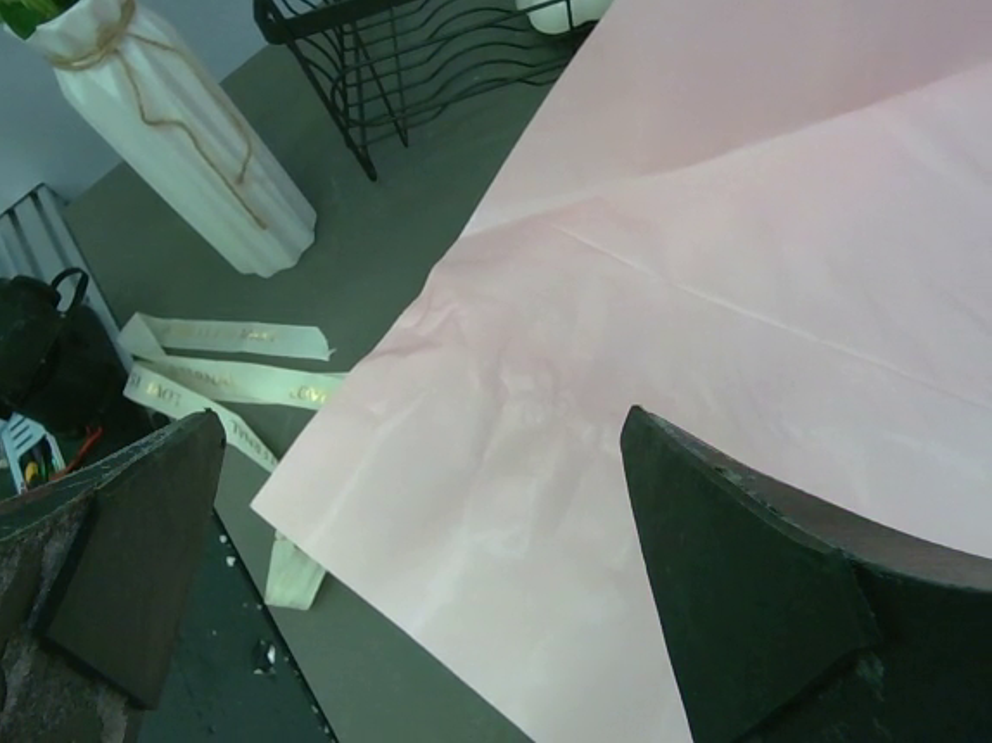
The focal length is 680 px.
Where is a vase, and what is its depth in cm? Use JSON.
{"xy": [130, 76], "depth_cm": 38.8}
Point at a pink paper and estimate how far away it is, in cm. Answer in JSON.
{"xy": [728, 237], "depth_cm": 43.5}
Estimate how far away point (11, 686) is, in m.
0.074
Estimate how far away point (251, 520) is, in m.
0.452
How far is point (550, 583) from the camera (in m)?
0.373
